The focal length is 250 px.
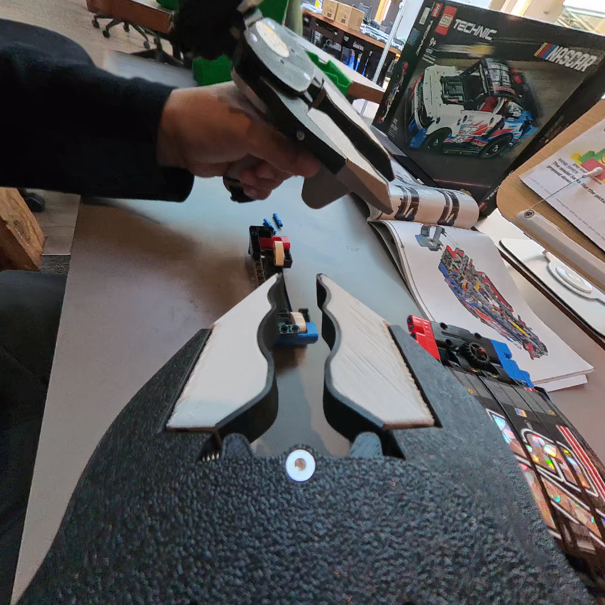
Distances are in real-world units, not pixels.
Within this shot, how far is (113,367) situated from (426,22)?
901 mm

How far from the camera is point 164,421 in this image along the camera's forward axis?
63 millimetres

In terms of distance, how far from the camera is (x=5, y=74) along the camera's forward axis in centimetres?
17.5

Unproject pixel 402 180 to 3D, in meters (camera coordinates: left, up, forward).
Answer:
(-0.204, 0.249, 0.517)

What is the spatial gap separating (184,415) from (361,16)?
11.804 feet

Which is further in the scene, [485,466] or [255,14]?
[255,14]

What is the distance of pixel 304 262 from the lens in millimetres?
277

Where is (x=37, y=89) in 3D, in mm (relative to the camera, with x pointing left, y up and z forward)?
(189, 152, 181)

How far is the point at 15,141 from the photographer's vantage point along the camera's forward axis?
7.57 inches

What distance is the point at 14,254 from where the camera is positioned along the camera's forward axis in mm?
818

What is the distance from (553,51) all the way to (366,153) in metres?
0.448

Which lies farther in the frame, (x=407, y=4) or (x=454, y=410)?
(x=407, y=4)

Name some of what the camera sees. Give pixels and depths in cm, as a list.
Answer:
- long black strip (259, 270): 22.0 cm

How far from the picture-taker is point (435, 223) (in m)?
0.393

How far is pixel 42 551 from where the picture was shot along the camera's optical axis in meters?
0.108

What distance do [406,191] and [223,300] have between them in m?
0.305

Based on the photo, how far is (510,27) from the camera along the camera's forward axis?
0.442m

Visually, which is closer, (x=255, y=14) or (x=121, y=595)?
(x=121, y=595)
